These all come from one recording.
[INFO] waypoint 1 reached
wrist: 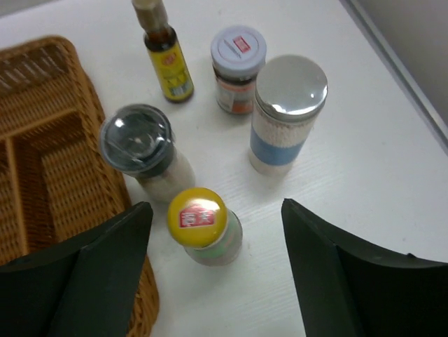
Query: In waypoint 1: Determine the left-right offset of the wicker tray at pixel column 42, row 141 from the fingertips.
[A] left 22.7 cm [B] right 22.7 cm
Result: [A] left 22.7 cm
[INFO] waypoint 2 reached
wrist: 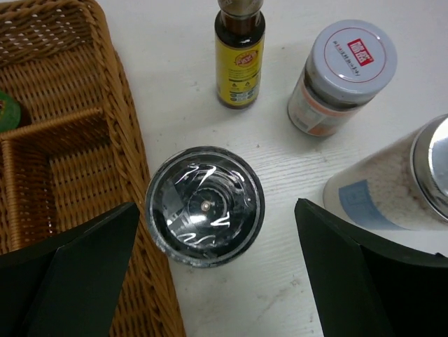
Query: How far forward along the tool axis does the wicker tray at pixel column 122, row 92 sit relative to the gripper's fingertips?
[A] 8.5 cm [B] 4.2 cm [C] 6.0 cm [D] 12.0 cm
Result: [D] 12.0 cm
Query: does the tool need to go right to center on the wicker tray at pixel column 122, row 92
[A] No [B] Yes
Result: [A] No
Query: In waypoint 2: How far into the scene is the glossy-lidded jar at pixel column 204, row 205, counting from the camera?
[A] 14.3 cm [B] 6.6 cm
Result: [A] 14.3 cm
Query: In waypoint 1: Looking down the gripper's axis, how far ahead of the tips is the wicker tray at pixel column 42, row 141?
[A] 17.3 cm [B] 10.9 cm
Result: [A] 17.3 cm
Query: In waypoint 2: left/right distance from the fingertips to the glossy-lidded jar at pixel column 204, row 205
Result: Left 0.6 cm.
